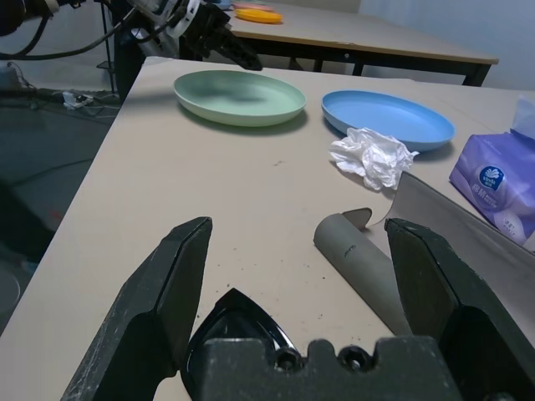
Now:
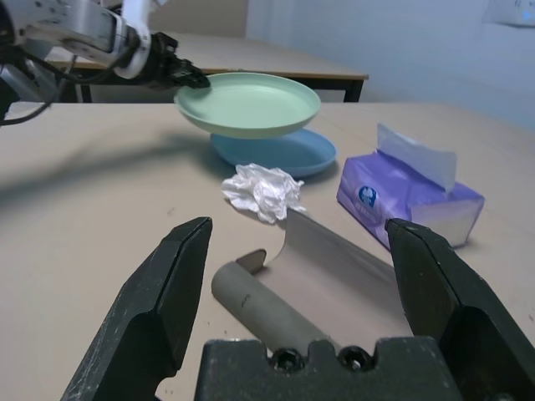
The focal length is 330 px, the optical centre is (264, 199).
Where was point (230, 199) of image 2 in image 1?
[336, 161]
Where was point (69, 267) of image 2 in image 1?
[188, 194]
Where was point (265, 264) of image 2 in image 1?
[368, 226]
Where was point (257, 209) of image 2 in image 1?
[363, 173]
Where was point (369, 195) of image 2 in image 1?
[494, 176]
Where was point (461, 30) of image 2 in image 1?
out of view
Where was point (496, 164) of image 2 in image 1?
out of view
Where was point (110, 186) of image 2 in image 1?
[224, 134]
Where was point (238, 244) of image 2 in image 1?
[341, 203]
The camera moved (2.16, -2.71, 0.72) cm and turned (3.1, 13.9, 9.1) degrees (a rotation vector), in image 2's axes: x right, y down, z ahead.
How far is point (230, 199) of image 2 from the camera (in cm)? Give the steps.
Match in image 1: (336, 161)
Lens distortion: small
With the camera's turn undone = (336, 161) rotated by (-3.1, -13.9, -9.1) degrees = (250, 175)
Shift in y = 175 − 199 = -24 px
Pixels from centre = 175 − 199 = -24 px
Depth = (focal length × move down − pixels from centre × move ahead) / shift = (330 × (-2.71) − (-24) × 0.72) / (-24) = (-894.3 − (-17.28)) / (-24) = -877.02 / (-24) = 36.5 cm
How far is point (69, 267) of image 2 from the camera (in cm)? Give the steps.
Match in image 1: (188, 194)
Lens distortion: small
With the camera's turn undone = (188, 194) rotated by (-3.1, -13.9, -9.1) degrees = (99, 232)
Shift in y = 232 − 267 = -35 px
Pixels from centre = 232 − 199 = 33 px
Depth = (focal length × move down − pixels from centre × move ahead) / shift = (330 × (-2.71) − 33 × 0.72) / (-35) = (-894.3 − 23.76) / (-35) = -918.06 / (-35) = 26.2 cm
